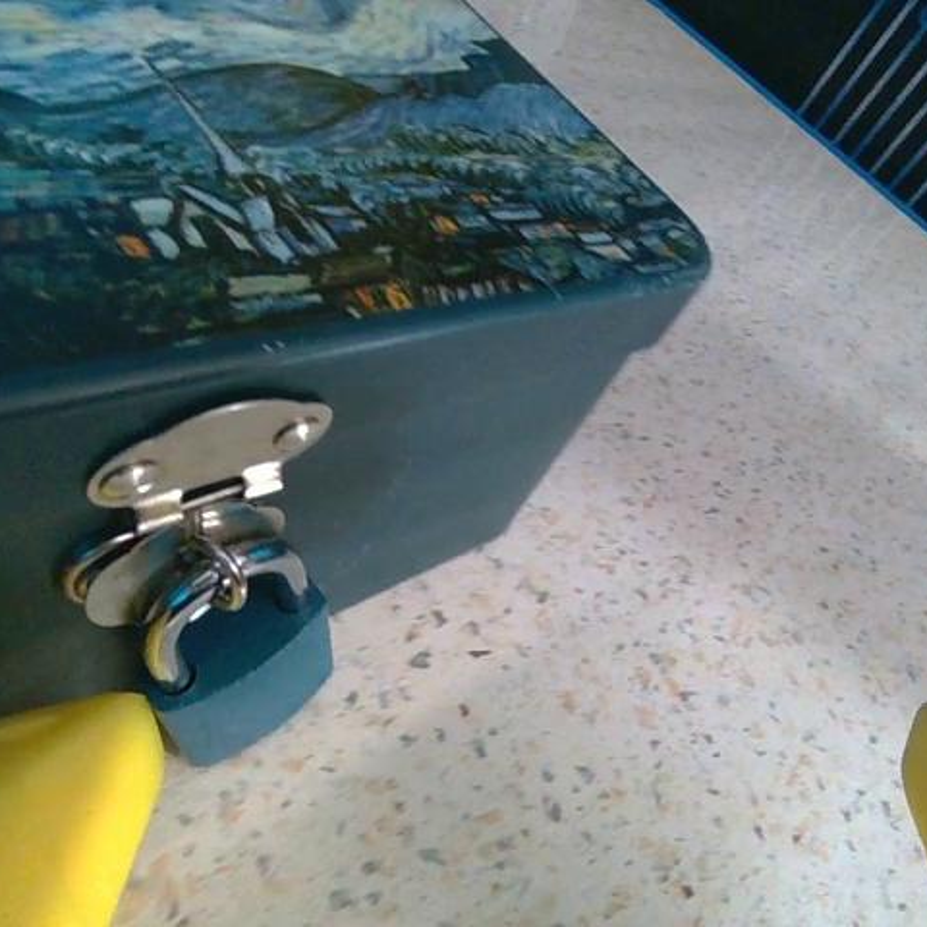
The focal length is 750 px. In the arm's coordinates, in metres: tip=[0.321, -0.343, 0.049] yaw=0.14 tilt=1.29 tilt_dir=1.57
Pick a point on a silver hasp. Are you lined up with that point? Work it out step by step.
Silver hasp: pixel (213, 452)
Where the gripper would land, going straight down: (426, 833)
Gap right in the image ≈ -0.044 m
Gap up in the image ≈ 0.008 m
Image right, in the arm's axes = (cos(yaw), sin(yaw)) = (cos(0.14), sin(0.14)) = (0.990, 0.140)
Image up, in the arm's axes = (-sin(yaw), cos(yaw)) = (-0.140, 0.990)
Move = gap right × image right + gap up × image up = -0.044 × (0.990, 0.140) + 0.008 × (-0.140, 0.990) = (-0.045, 0.002) m
Target = tip + move = (0.321, -0.343) + (-0.045, 0.002) = (0.276, -0.341) m
Length of the move = √((-0.045)² + 0.002²) = 0.045 m
Lined up (within 0.02 m)? 0.045 ≥ 0.02, so no
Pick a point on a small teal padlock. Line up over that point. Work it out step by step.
Small teal padlock: pixel (244, 659)
Where the gripper would land, going straight down: (426, 833)
Gap right in the image ≈ -0.035 m
Gap up in the image ≈ 0.008 m
Image right, in the arm's axes = (cos(yaw), sin(yaw)) = (cos(0.14), sin(0.14)) = (0.990, 0.140)
Image up, in the arm's axes = (-sin(yaw), cos(yaw)) = (-0.140, 0.990)
Move = gap right × image right + gap up × image up = -0.035 × (0.990, 0.140) + 0.008 × (-0.140, 0.990) = (-0.036, 0.003) m
Target = tip + move = (0.321, -0.343) + (-0.036, 0.003) = (0.285, -0.340) m
Length of the move = √((-0.036)² + 0.003²) = 0.036 m
Lined up already (within 0.02 m)? 0.036 ≥ 0.02, so no
